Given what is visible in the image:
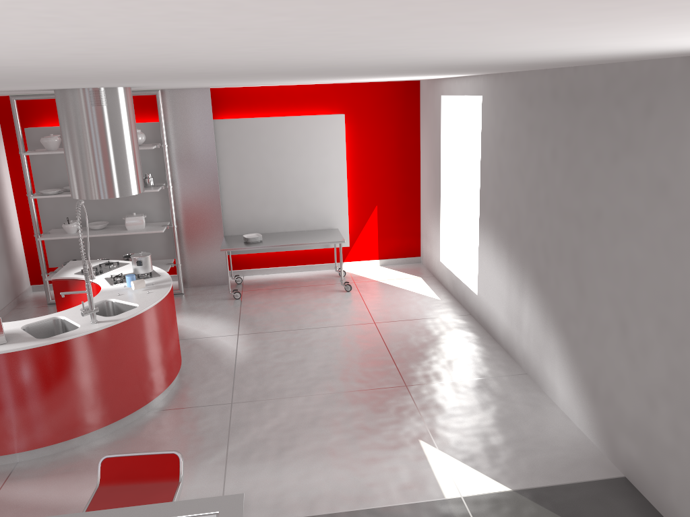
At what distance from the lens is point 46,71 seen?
2104mm

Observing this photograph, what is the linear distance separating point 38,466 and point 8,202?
4.61 metres

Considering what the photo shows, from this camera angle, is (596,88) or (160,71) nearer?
(160,71)

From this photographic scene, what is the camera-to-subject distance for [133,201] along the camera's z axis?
7.80 metres

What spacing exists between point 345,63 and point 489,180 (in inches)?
148

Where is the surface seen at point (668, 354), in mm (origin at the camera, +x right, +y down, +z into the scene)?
(1830, 544, 3384)

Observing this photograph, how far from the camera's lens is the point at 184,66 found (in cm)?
219

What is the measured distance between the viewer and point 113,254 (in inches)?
312

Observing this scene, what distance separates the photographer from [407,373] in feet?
17.8

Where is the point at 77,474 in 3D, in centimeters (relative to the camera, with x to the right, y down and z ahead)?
(-186, 150, 415)

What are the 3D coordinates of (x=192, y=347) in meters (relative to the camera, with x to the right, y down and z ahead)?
(-1.58, 0.92, 6.17)

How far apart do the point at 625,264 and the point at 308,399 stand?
8.85ft

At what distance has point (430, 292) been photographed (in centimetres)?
756

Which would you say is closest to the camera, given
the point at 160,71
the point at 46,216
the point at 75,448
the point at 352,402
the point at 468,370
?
the point at 160,71

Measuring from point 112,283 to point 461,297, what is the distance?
3863 mm

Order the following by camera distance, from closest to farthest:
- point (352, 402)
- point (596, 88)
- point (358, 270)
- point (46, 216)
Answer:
point (596, 88)
point (352, 402)
point (46, 216)
point (358, 270)

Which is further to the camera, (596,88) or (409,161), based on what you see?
(409,161)

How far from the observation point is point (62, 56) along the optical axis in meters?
1.46

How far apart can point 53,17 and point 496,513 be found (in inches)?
143

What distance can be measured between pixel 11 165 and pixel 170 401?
459 cm

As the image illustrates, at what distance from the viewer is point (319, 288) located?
7881 mm

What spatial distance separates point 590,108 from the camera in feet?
13.1

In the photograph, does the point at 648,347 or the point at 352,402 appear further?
the point at 352,402
